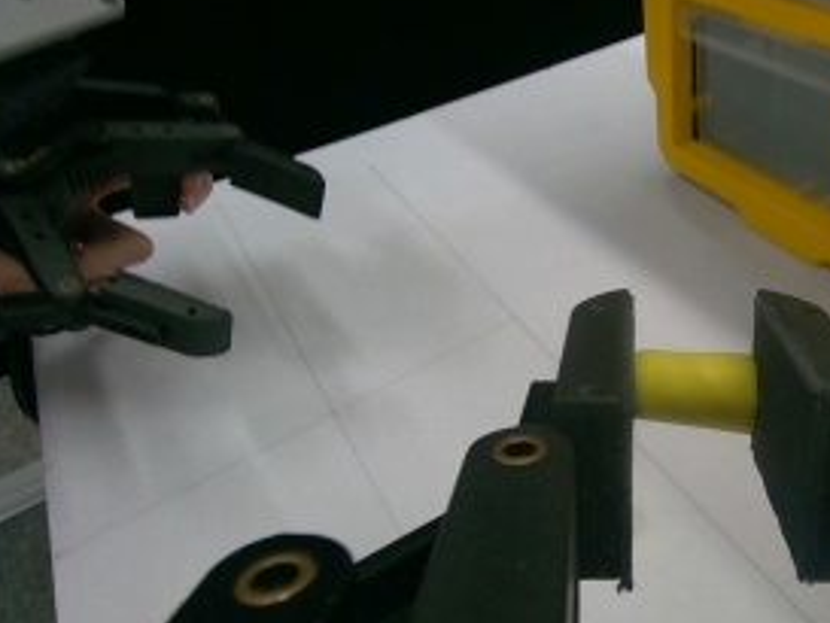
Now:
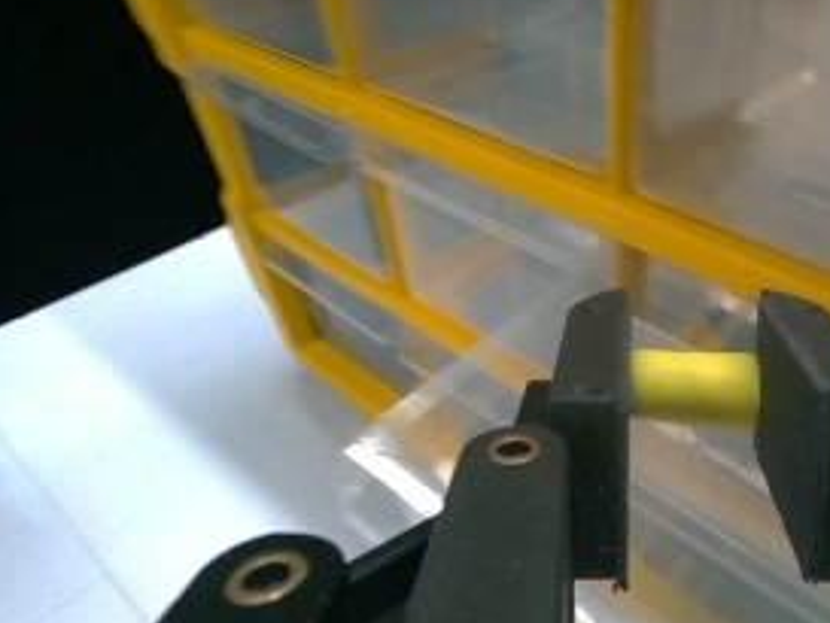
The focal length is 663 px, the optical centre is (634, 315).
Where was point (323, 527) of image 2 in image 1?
[716, 310]
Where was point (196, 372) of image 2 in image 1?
[565, 171]
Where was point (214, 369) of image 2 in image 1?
[582, 170]
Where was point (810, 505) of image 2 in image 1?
on the gripper
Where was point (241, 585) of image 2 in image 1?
on the gripper
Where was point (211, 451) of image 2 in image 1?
[591, 234]
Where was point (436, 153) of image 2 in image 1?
out of view
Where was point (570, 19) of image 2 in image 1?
out of view
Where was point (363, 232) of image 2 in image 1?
out of view
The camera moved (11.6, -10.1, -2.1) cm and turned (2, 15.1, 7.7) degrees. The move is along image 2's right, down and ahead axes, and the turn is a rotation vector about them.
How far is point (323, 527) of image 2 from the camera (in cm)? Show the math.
Match in image 1: (716, 310)
Lens distortion: small
Corrected for the turn = (716, 310) rotated by (-2, -15.1, -7.7) degrees = (541, 334)
Disparity in x = 541 - 323 = 218 px
Pixels from centre = 541 - 634 = -93 px
Depth = (focal length * move right - pixels from centre * move ahead) / disparity = (663 * 11.6 - (-93) * (-2.1)) / 218 = (7690.8 - 195.3) / 218 = 7495.5 / 218 = 34.4 cm
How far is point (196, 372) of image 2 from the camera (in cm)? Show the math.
Match in image 1: (565, 171)
Lens distortion: small
Corrected for the turn = (565, 171) rotated by (-2, -15.1, -7.7) degrees = (362, 209)
Disparity in x = 362 - 196 = 166 px
Pixels from centre = 362 - 634 = -272 px
Depth = (focal length * move right - pixels from centre * move ahead) / disparity = (663 * 11.6 - (-272) * (-2.1)) / 166 = (7690.8 - 571.2) / 166 = 7119.6 / 166 = 42.9 cm
